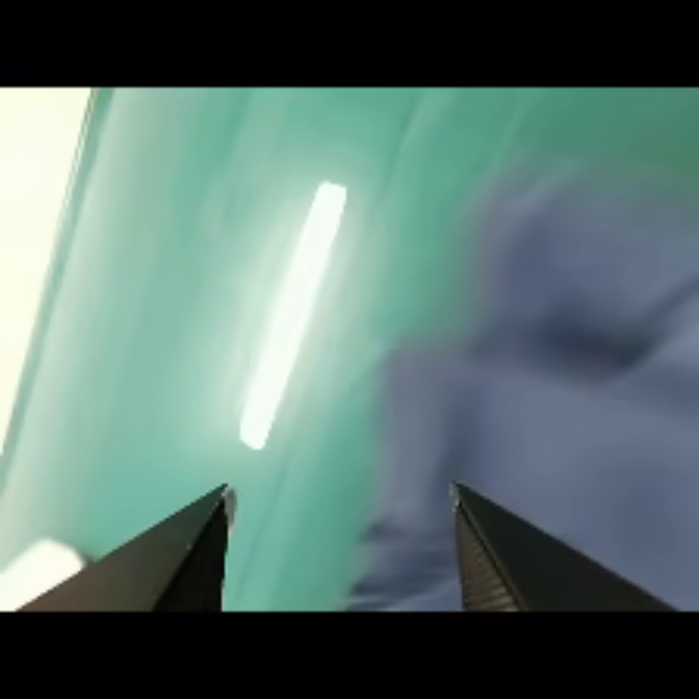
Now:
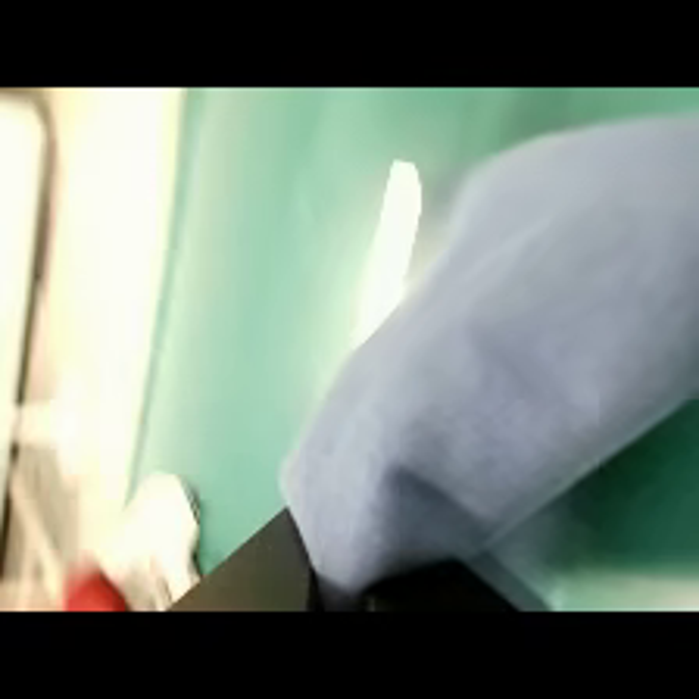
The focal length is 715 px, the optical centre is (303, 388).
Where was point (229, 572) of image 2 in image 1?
on the gripper
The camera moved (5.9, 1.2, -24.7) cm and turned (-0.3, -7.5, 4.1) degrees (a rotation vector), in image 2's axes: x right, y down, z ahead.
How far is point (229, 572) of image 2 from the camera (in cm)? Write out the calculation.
In image 1: it moves with the camera, so can't triangulate
Estimated depth ≈ 14.0 cm
